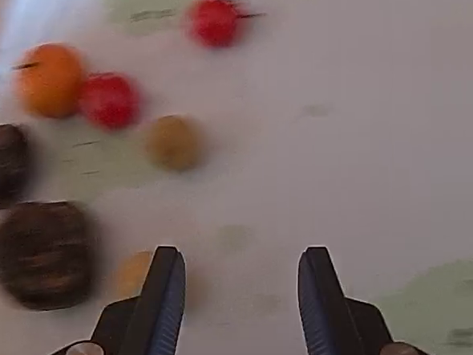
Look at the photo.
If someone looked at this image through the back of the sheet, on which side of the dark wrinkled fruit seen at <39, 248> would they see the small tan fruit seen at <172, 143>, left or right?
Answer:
left
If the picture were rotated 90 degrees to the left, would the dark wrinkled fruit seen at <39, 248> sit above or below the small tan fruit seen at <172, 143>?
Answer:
below
